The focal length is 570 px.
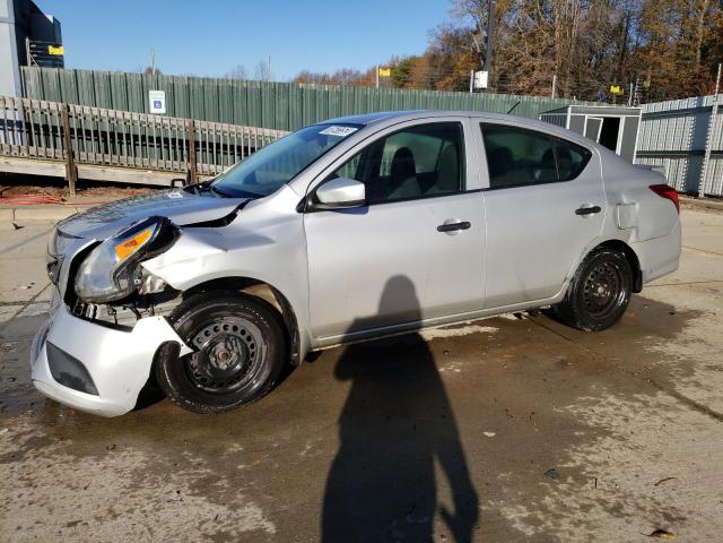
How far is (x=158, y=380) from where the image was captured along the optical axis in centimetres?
315

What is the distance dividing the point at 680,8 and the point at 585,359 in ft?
111

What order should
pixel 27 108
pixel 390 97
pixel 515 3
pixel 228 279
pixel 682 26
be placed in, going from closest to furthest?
pixel 228 279
pixel 27 108
pixel 390 97
pixel 682 26
pixel 515 3

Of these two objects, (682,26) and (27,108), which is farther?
(682,26)

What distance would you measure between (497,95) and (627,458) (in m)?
17.3

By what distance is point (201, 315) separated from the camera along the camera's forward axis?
3.14m

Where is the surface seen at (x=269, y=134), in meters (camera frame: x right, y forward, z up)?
(-2.15, 13.34, 3.21)

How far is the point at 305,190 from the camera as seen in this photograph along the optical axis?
3.42 meters

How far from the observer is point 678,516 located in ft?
8.19

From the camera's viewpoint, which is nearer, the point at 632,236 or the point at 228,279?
the point at 228,279

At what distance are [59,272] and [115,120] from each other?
1074 cm

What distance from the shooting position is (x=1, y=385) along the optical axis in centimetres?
378

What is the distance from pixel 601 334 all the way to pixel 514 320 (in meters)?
0.74

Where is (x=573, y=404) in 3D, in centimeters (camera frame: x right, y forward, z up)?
(132, 355, -82)

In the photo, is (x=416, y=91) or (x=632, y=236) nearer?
(x=632, y=236)

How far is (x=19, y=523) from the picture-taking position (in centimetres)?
245

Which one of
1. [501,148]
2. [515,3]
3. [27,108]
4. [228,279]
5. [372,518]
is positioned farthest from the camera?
[515,3]

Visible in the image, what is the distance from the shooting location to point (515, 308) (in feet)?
13.9

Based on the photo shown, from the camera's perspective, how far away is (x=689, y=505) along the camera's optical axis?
8.45 feet

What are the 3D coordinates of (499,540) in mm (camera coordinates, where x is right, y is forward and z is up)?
(568, 2346, -1102)

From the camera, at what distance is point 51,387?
3.05m

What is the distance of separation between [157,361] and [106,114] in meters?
11.0

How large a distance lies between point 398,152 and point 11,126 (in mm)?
12253
